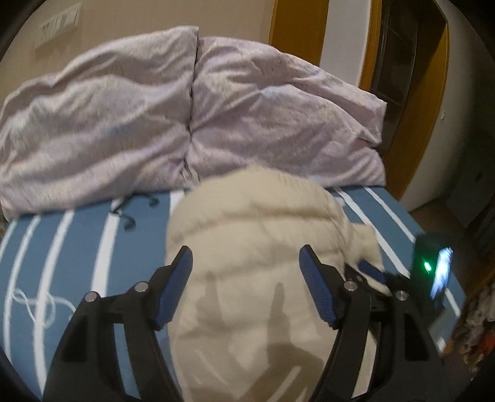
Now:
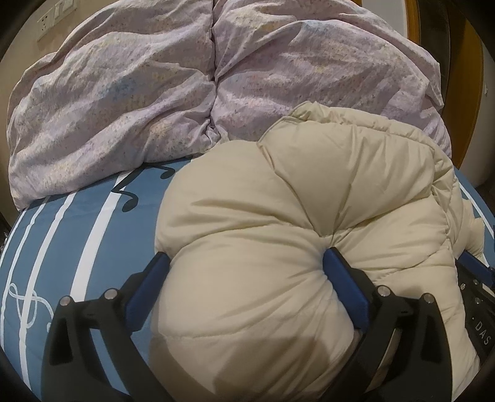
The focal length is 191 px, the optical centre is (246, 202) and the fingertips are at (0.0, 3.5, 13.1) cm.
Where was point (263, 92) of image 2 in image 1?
[224, 145]
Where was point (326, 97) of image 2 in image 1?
[270, 152]
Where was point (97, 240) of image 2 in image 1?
[108, 251]
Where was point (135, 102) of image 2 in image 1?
[129, 143]
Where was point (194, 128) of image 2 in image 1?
[173, 169]
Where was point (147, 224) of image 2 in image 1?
[148, 241]
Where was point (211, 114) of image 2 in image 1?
[186, 158]
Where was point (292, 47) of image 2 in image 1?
[249, 113]
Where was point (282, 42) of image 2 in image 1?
[243, 107]
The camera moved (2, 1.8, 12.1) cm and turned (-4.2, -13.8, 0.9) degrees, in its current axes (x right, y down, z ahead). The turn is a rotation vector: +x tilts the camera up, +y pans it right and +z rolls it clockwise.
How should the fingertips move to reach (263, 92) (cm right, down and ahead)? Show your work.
Match in image 1: (224, 145)
Lens distortion: too large to triangulate
Depth ≈ 24.0 cm
Right of the camera ≈ 2.4 cm
Down from the camera ≈ -15.8 cm
Offset = (right, down, depth) − fingertips = (2.4, -15.8, 24.0) − (0.0, 3.5, 13.1) = (2.4, -19.3, 10.9) cm
Is that point where the fingertips would close? no
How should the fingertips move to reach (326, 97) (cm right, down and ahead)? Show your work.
Match in image 1: (270, 152)
Lens distortion: too large to triangulate
Depth ≈ 22.4 cm
Right of the camera ≈ 11.4 cm
Down from the camera ≈ -14.9 cm
Offset = (right, down, depth) − fingertips = (11.4, -14.9, 22.4) − (0.0, 3.5, 13.1) = (11.4, -18.4, 9.3) cm
Is that point where the fingertips would close? no
